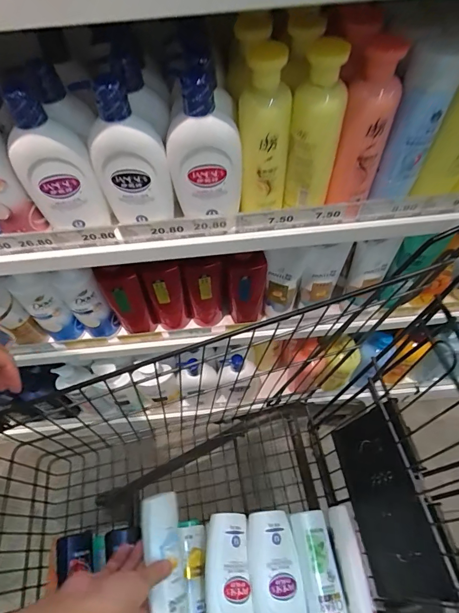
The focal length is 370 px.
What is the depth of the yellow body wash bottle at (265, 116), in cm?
45.3
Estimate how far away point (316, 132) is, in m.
0.43
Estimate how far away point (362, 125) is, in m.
0.43
